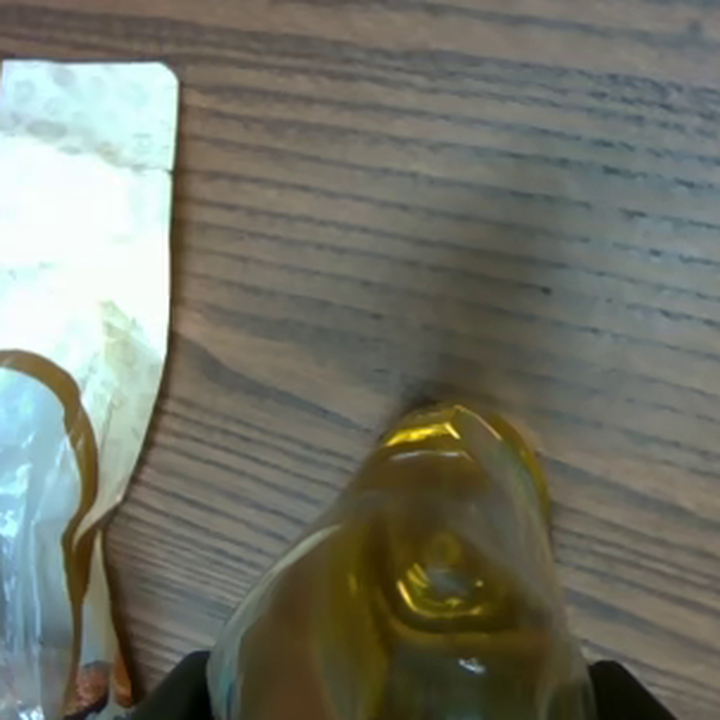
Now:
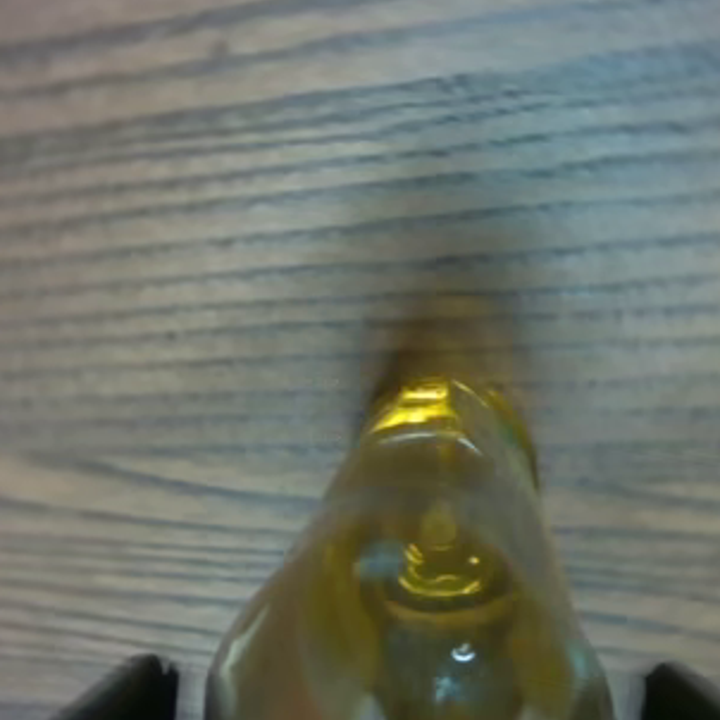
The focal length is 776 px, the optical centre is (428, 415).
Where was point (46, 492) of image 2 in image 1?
[365, 412]
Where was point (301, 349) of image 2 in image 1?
[676, 341]
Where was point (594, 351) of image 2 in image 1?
out of view
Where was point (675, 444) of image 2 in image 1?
out of view
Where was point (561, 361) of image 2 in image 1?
out of view
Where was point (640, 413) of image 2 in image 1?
out of view
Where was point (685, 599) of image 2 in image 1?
out of view
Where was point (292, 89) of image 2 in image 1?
out of view
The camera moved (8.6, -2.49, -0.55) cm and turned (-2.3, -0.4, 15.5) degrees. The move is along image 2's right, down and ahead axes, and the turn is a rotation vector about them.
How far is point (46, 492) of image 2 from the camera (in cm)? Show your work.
In image 1: (365, 412)
Lens distortion: small
Without the rotation = (365, 412) rotated by (2.3, 0.4, -15.5) degrees = (368, 397)
Parallax in x = 368 - 46 = 322 px
Pixels from centre = 368 - 428 = -60 px
Depth = (focal length * move right - pixels from centre * move ahead) / parallax = (776 * 8.6 - (-60) * (-0.55)) / 322 = (6673.6 - 33) / 322 = 6640.6 / 322 = 20.6 cm
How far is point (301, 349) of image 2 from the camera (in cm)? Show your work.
In image 1: (676, 341)
Lens distortion: small
Without the rotation = (676, 341) rotated by (2.3, 0.4, -15.5) degrees = (650, 245)
Parallax in x = 650 - 301 = 349 px
Pixels from centre = 650 - 428 = 222 px
Depth = (focal length * move right - pixels from centre * move ahead) / parallax = (776 * 8.6 - 222 * (-0.55)) / 349 = (6673.6 - (-122.1)) / 349 = 6795.7 / 349 = 19.5 cm
